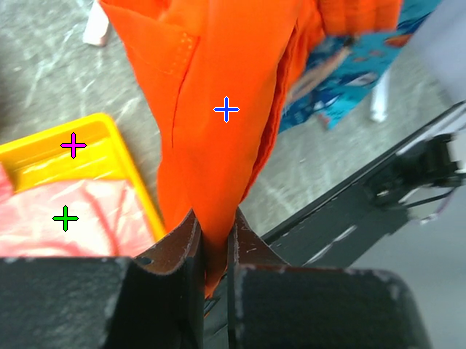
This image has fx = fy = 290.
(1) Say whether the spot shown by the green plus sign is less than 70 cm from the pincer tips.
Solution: Yes
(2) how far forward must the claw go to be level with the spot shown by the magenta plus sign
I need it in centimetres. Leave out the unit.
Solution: 22.3
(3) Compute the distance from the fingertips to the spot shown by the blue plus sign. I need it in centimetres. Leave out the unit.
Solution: 7.0
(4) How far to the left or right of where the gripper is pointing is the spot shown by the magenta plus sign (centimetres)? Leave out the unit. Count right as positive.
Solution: -23.6
